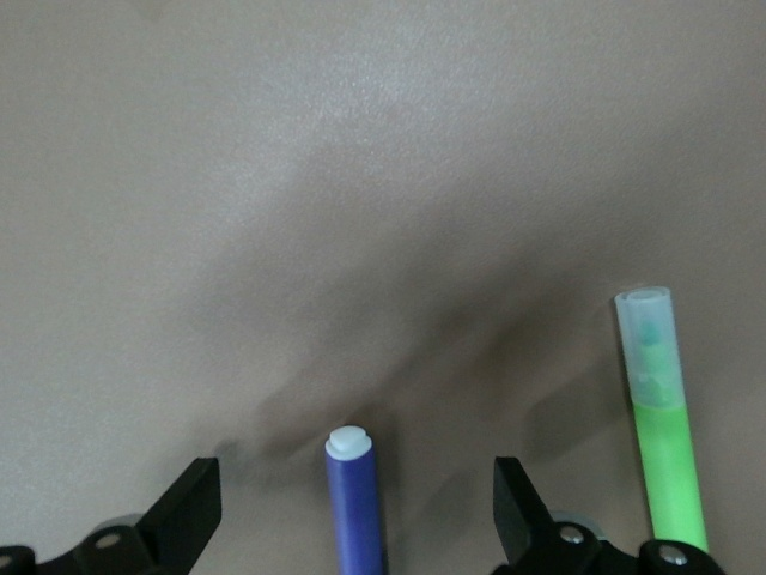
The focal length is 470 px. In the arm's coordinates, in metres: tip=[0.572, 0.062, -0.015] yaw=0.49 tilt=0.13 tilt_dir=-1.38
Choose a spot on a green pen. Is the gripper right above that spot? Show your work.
Green pen: pixel (664, 445)
Spot straight below the gripper: (357, 468)
Error right in the picture ≈ 0.100 m
Error up in the picture ≈ 0.015 m
Picture right, in the arm's axes = (cos(yaw), sin(yaw)) = (cos(0.49), sin(0.49)) = (0.882, 0.471)
Picture up, in the arm's axes = (-sin(yaw), cos(yaw)) = (-0.471, 0.882)
Move = error right × picture right + error up × picture up = 0.100 × (0.882, 0.471) + 0.015 × (-0.471, 0.882) = (0.081, 0.060) m
Target = tip + move = (0.572, 0.062) + (0.081, 0.060) = (0.653, 0.122) m
Distance to move = √(0.081² + 0.060²) = 0.101 m
Lined up (within 0.02 m)? 0.101 ≥ 0.02, so no
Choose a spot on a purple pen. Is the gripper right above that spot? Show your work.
Purple pen: pixel (356, 515)
Spot straight below the gripper: (357, 468)
Error right in the picture ≈ 0.001 m
Error up in the picture ≈ -0.009 m
Picture right, in the arm's axes = (cos(yaw), sin(yaw)) = (cos(0.49), sin(0.49)) = (0.882, 0.471)
Picture up, in the arm's axes = (-sin(yaw), cos(yaw)) = (-0.471, 0.882)
Move = error right × picture right + error up × picture up = 0.001 × (0.882, 0.471) + (-0.009) × (-0.471, 0.882) = (0.005, -0.007) m
Target = tip + move = (0.572, 0.062) + (0.005, -0.007) = (0.577, 0.055) m
Distance to move = √(0.005² + (-0.007)²) = 0.009 m
Lined up (within 0.02 m)? 0.009 < 0.02, so yes
